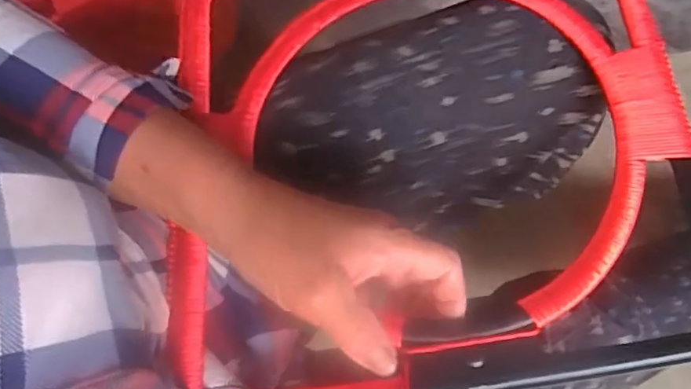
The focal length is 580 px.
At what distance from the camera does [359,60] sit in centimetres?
39.4

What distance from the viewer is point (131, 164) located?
316 mm

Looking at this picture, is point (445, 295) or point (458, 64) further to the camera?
point (458, 64)

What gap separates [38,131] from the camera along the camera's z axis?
33.0 cm

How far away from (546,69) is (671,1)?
2.235 feet

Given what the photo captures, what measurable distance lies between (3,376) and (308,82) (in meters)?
0.239

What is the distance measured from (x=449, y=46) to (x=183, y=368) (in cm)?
25.4

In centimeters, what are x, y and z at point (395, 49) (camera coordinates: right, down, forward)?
(3.6, -9.8, 39.0)

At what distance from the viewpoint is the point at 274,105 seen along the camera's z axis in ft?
1.311

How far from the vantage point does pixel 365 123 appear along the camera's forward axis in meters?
0.384

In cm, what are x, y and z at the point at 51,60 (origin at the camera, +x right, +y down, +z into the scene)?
(-14.8, -6.9, 32.1)

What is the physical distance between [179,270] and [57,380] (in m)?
0.109

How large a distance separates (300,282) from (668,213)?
2.109 ft

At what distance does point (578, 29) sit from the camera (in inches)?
14.69

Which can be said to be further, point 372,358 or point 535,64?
point 535,64

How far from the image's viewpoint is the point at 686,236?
0.604m

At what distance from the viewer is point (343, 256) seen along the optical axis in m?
0.291

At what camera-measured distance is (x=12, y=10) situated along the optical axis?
13.07 inches

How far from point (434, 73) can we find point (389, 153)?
0.202 ft

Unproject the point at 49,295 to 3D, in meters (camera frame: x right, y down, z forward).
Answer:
(-0.118, 0.041, 0.257)
